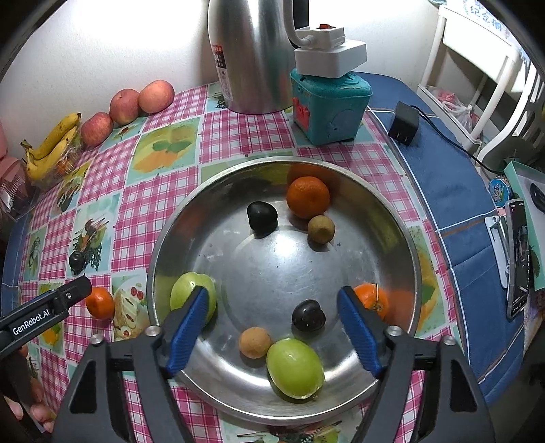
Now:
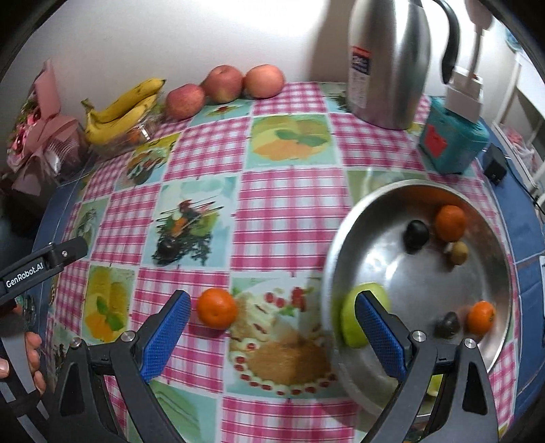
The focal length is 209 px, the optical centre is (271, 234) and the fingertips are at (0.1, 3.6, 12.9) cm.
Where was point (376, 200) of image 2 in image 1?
[204, 190]
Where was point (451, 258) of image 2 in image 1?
[310, 236]
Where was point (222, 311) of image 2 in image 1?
[98, 303]
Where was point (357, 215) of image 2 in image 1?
[180, 210]
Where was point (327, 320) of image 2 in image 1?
[153, 310]
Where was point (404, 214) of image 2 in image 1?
[257, 197]
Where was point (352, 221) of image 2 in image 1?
[175, 216]
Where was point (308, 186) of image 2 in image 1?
[167, 190]
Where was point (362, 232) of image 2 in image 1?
[196, 224]
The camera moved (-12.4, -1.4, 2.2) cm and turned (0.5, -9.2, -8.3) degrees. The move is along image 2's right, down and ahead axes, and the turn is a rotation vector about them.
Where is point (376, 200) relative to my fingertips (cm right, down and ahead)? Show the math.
Same point in image 1: (204, 190)
Lens distortion: too large to triangulate
Depth: about 17.4 cm
Right of the camera: about 9.7 cm
Down from the camera: about -3.1 cm
Offset = (right, down, depth) - fingertips = (9.7, -3.1, 17.4) - (0.1, 3.6, 12.9) = (9.6, -6.7, 4.5) cm
Would the fingertips close on that exact spot? no
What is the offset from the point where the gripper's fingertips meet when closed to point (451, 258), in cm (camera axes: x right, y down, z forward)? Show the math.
Same point in image 1: (310, 236)
Lens distortion: too large to triangulate
Depth: about 16.0 cm
Right of the camera: about 19.0 cm
Down from the camera: about 2.5 cm
Offset = (right, down, depth) - fingertips = (19.0, 2.5, 16.0) - (0.1, 3.6, 12.9) = (18.9, -1.1, 3.1) cm
Would the fingertips close on that exact spot? no
